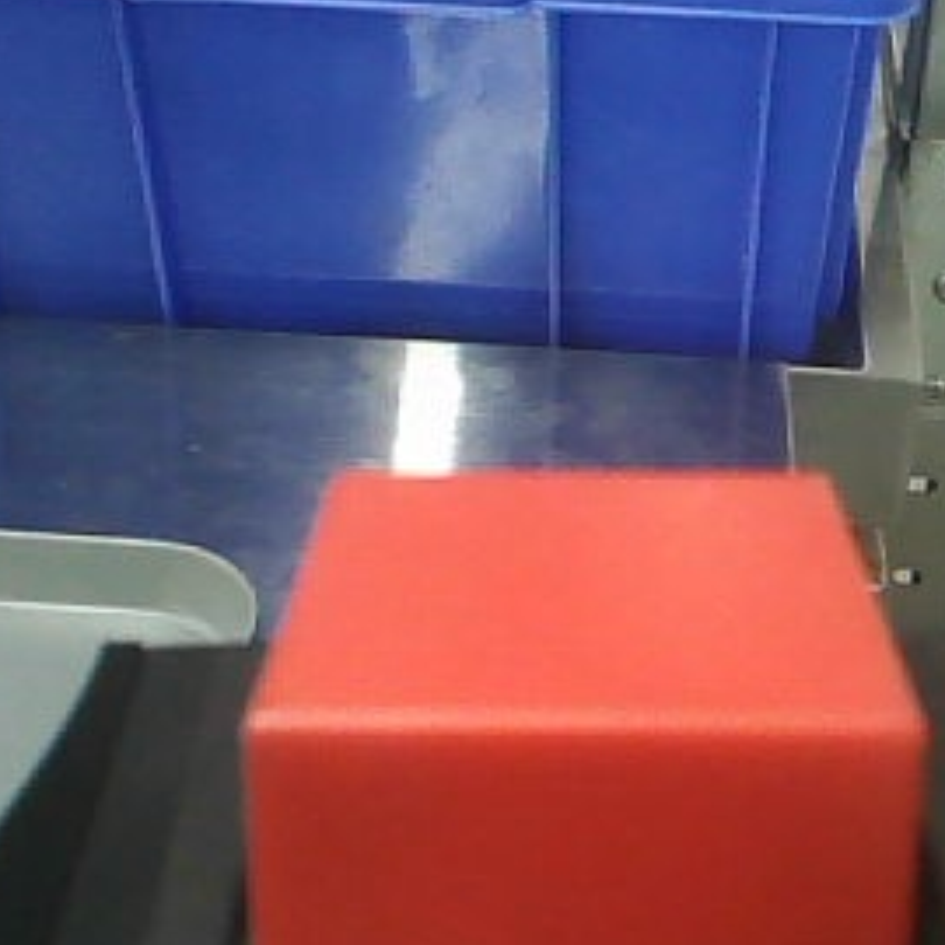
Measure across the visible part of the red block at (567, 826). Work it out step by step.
Actual span ≈ 3.2 cm
Edges: (246, 826), (922, 826)
Apparent span = 922 - 246 = 676 px
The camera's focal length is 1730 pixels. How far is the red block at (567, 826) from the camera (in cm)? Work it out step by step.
Depth = focal length × actual span / apparent span = 1730 × 3.2 / 676 = 8.2 cm
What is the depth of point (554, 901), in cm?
8.2
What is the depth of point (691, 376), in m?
0.566
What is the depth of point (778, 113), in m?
0.538
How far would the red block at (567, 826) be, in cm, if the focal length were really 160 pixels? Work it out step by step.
Depth = focal length × actual span / apparent span = 160 × 3.2 / 676 = 0.8 cm
